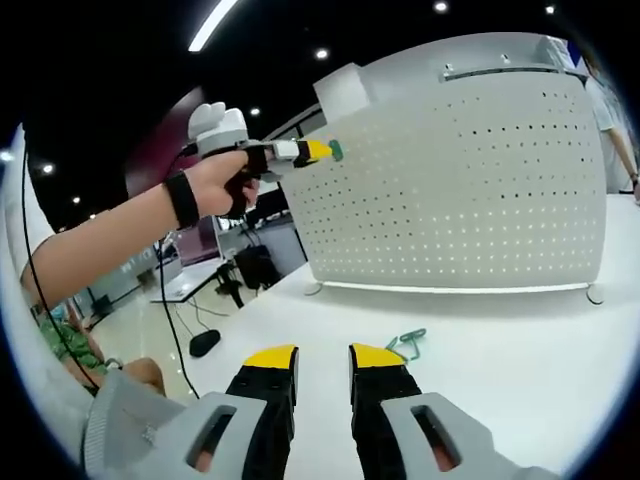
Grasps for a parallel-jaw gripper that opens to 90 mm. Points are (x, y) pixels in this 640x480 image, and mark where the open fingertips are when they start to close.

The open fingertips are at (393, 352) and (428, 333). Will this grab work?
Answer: No

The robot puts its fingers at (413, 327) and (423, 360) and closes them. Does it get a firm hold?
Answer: Yes

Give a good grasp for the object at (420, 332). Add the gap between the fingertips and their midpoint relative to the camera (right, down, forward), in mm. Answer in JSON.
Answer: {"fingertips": [[404, 332], [427, 344]], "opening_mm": 49, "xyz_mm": [144, 141, 286]}

